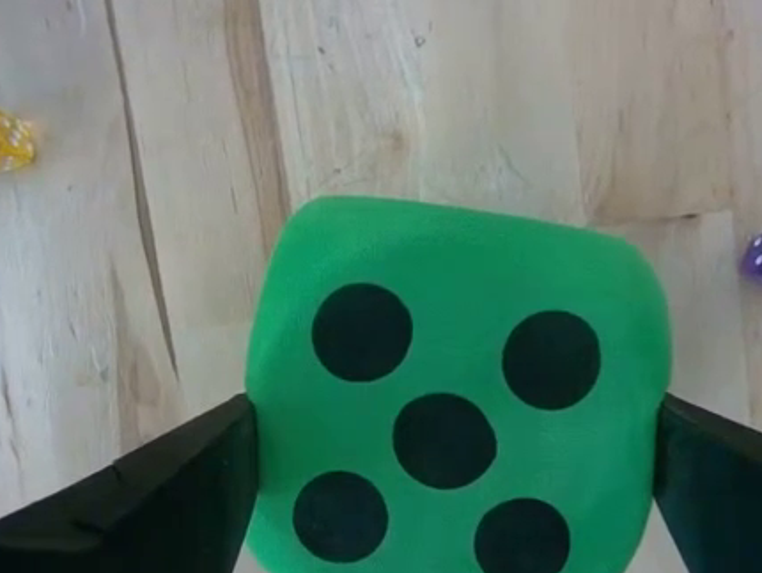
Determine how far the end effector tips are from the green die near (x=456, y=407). 0.014 meters
